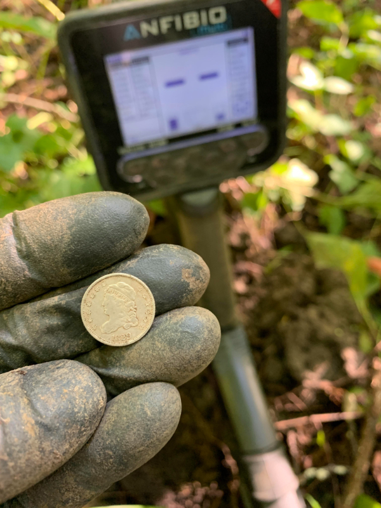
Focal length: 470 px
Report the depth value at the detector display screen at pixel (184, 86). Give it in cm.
~26.2 cm
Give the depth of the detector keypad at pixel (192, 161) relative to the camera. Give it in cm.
~28.0 cm
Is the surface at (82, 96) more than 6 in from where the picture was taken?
Yes
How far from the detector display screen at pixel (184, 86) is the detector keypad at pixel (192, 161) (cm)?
~4.3 cm
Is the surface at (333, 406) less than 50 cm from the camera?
Yes
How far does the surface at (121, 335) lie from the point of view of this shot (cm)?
~18.6 cm
